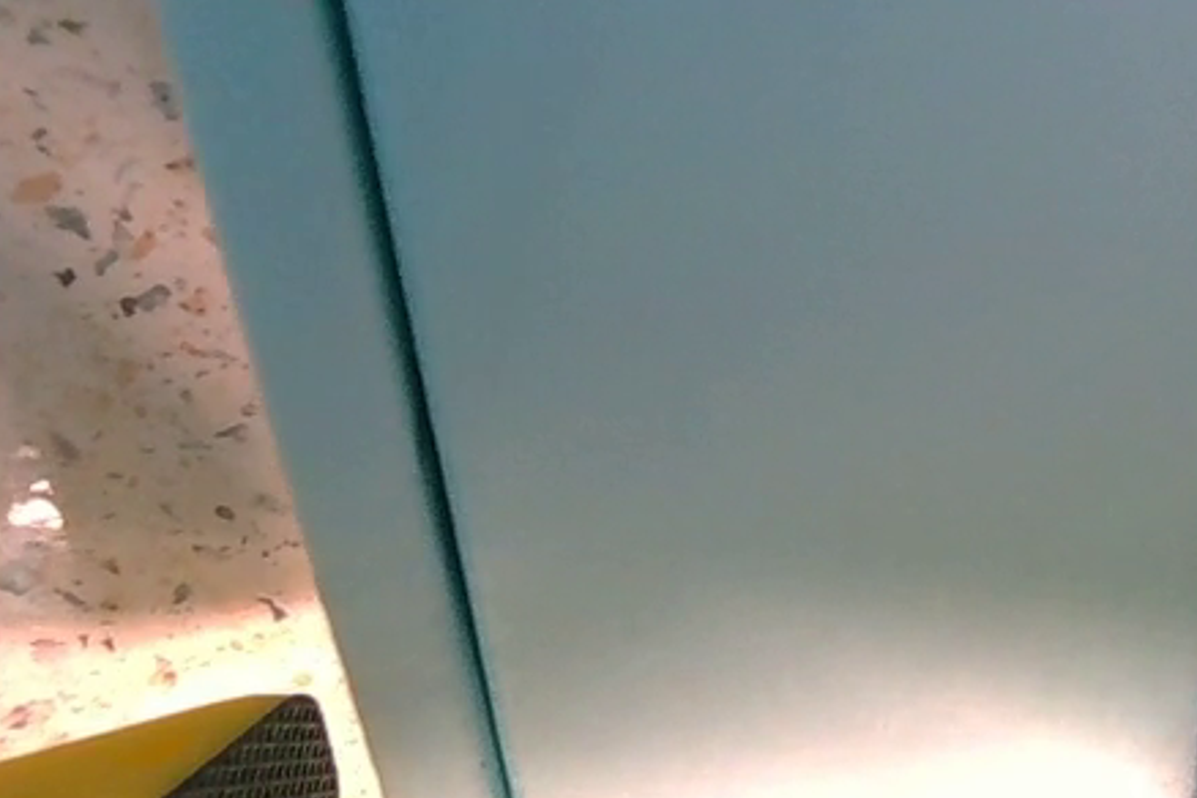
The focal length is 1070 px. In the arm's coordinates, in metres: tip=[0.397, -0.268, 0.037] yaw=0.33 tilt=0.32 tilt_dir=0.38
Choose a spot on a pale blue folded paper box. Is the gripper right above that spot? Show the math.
Pale blue folded paper box: pixel (971, 255)
Going straight down, the gripper lands at: (766, 752)
Gap right in the picture ≈ 0.011 m
Gap up in the picture ≈ 0.048 m
Picture right, in the arm's axes = (cos(yaw), sin(yaw)) = (cos(0.33), sin(0.33)) = (0.946, 0.324)
Picture up, in the arm's axes = (-sin(yaw), cos(yaw)) = (-0.324, 0.946)
Move = gap right × picture right + gap up × picture up = 0.011 × (0.946, 0.324) + 0.048 × (-0.324, 0.946) = (-0.005, 0.049) m
Goal = tip + move = (0.397, -0.268) + (-0.005, 0.049) = (0.392, -0.219) m
Distance to move = √((-0.005)² + 0.049²) = 0.049 m
Lined up (within 0.02 m)? 0.049 ≥ 0.02, so no
